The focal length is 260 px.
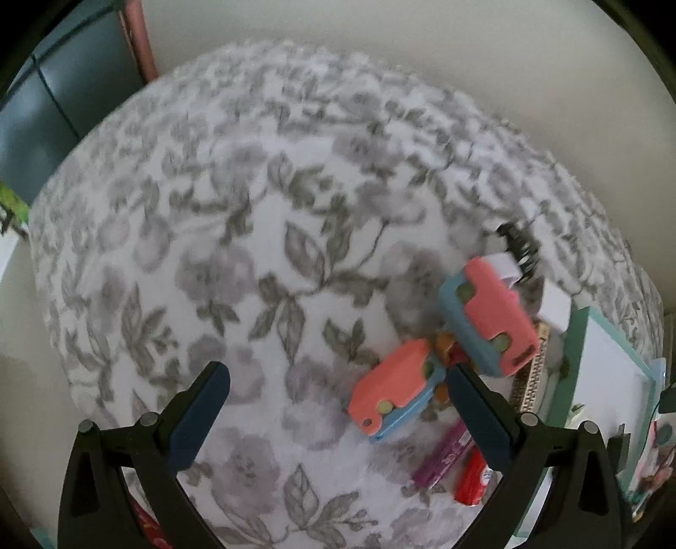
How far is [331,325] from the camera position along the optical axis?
7.25 inches

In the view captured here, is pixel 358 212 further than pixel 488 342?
Yes

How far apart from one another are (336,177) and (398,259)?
10.0 cm

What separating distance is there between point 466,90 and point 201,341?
551 mm

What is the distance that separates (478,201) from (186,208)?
0.295 metres

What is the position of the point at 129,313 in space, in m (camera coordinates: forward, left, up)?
(0.177, 0.186, -0.020)

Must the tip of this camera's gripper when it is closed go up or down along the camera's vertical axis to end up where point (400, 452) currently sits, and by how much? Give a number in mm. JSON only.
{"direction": "down", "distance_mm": 81}

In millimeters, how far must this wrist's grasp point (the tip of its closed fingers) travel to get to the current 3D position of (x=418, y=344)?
63

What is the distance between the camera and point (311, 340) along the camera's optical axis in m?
0.180

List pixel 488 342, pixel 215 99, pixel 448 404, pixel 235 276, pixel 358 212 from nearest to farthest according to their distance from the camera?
pixel 488 342 → pixel 448 404 → pixel 235 276 → pixel 358 212 → pixel 215 99

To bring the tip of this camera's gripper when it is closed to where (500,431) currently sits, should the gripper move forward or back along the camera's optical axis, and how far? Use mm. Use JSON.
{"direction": "back", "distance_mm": 69}

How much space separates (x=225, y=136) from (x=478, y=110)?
1.259ft

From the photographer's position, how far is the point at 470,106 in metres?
0.304

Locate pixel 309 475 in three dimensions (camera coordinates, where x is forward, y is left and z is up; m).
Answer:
(0.148, 0.019, -0.129)

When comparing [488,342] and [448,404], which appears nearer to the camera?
[488,342]

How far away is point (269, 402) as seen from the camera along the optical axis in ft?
0.538

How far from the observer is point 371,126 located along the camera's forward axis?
0.262m

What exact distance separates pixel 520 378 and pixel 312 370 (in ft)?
0.561

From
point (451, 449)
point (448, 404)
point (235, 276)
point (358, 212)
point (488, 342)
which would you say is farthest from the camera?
point (358, 212)

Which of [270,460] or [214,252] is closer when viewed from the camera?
[270,460]

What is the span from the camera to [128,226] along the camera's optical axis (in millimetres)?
206

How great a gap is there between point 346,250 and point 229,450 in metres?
0.178

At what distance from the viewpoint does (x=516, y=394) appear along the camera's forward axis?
164 mm

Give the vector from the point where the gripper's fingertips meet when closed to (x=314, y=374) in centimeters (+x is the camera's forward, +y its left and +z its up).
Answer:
(4.2, 1.5, -2.3)

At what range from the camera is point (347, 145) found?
24.1 centimetres

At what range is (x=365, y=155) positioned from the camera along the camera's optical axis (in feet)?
0.788

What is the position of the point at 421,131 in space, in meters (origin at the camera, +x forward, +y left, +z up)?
(0.264, -0.104, 0.195)
